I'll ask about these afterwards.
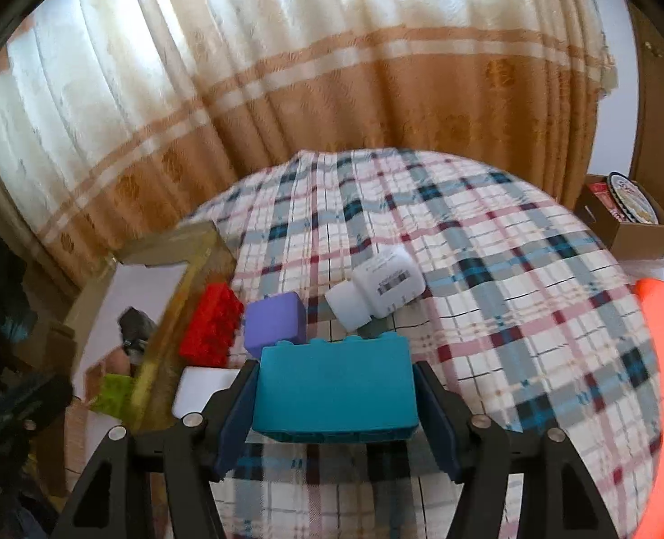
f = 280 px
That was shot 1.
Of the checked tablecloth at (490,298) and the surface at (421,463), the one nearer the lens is the surface at (421,463).
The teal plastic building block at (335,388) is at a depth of 9.7 cm.
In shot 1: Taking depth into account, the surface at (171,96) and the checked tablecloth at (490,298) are 69.0 cm apart.
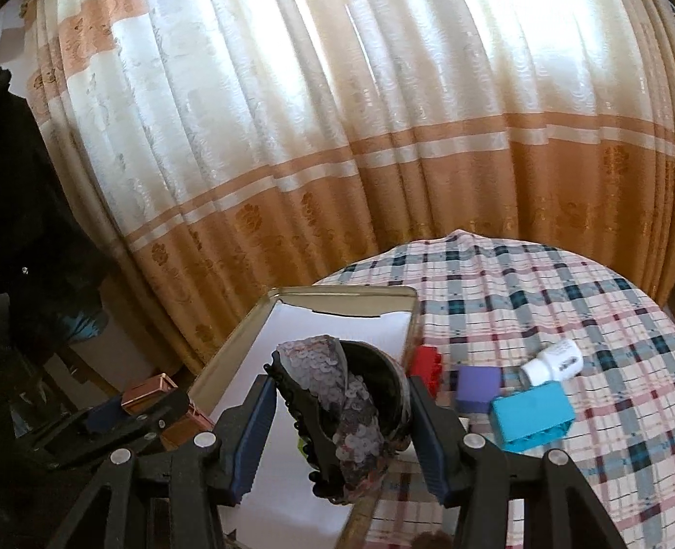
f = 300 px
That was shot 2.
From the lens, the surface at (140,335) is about 114.8 cm away.
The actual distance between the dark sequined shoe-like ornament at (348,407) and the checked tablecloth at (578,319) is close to 30.6 cm.
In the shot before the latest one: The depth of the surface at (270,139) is 51.0 cm.
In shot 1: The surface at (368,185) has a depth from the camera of 28.9 cm.
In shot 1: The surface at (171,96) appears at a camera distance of 45.6 cm.
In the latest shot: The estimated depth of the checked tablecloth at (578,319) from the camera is 25.1 cm.
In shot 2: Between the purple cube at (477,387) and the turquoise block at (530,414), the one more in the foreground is the turquoise block.
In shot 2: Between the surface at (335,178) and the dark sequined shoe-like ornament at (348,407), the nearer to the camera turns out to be the dark sequined shoe-like ornament at (348,407).
